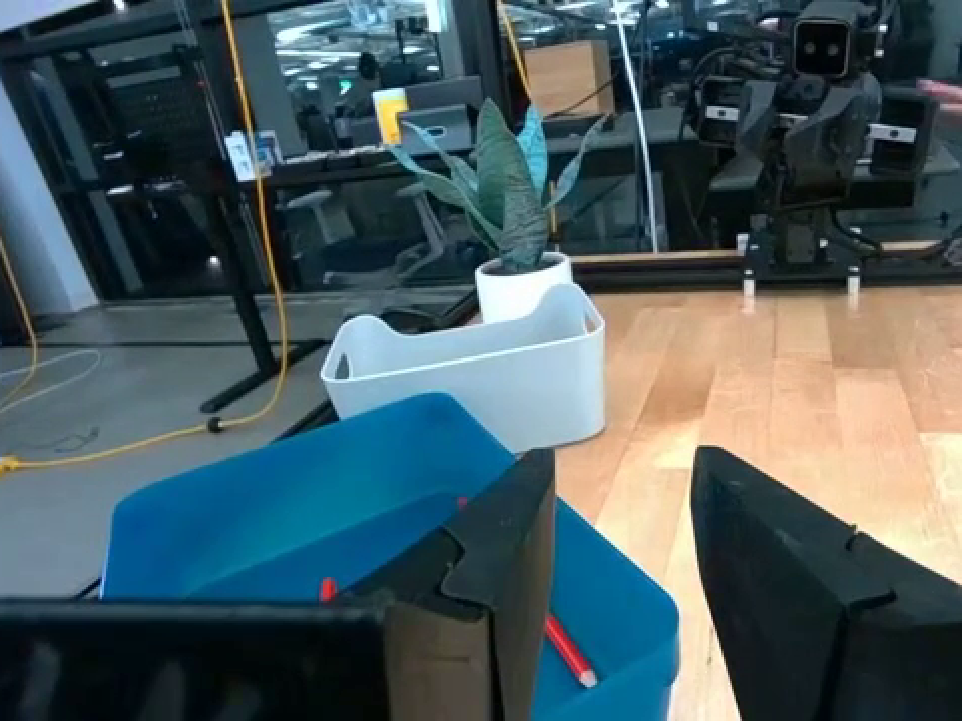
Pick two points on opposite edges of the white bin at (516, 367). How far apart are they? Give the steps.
Real span ≈ 18.0 cm
Edge pixels: (333, 401), (604, 358)
Span in pixels = sqrt((604 - 333)^2 + (401 - 358)^2) = 274 px
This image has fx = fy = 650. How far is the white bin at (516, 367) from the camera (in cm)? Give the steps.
Distance from the camera = focal length * real span / span in pixels = 650 * 18.0 / 274 = 42.7 cm
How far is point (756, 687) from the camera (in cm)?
7.9
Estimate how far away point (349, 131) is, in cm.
224.5
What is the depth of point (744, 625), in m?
0.082
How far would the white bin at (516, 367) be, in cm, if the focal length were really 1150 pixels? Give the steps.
Distance from the camera = focal length * real span / span in pixels = 1150 * 18.0 / 274 = 75.5 cm
